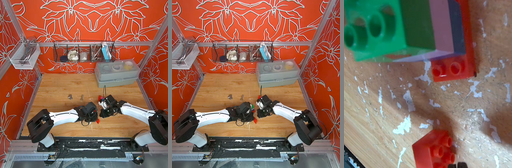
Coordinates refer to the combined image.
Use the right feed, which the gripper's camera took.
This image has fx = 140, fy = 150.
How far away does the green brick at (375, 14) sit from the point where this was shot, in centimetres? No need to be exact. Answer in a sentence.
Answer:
Along the camera's viewing axis, the green brick at (375, 14) is 5cm out.
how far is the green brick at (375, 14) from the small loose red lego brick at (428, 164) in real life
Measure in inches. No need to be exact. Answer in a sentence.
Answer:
From the small loose red lego brick at (428, 164) to the green brick at (375, 14) it is 4in.
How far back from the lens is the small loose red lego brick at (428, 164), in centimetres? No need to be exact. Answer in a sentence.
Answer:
The depth of the small loose red lego brick at (428, 164) is 12cm.
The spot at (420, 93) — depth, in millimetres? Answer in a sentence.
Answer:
The range from the camera to the spot at (420, 93) is 153mm.
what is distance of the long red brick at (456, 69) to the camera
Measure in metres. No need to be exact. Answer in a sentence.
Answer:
The range from the camera to the long red brick at (456, 69) is 0.10m.
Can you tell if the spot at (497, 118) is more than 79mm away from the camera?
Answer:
yes
